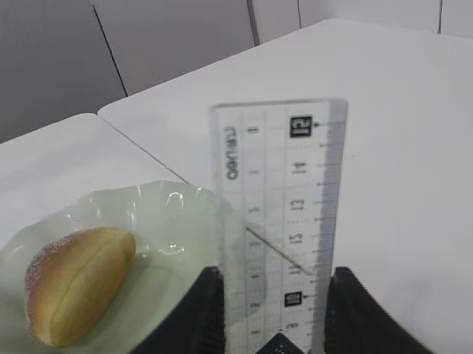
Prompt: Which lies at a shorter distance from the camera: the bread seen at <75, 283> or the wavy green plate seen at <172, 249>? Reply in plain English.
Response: The bread is the nearer one.

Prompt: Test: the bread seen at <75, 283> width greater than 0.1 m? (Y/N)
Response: N.

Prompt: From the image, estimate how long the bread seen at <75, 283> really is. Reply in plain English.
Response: I'd guess 0.10 m.

